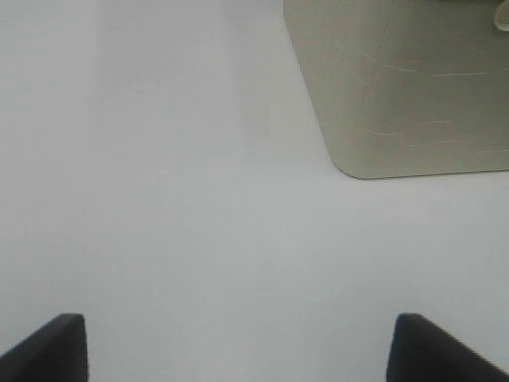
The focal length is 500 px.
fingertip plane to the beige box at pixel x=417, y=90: 27.2 centimetres
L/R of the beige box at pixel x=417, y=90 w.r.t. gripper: right
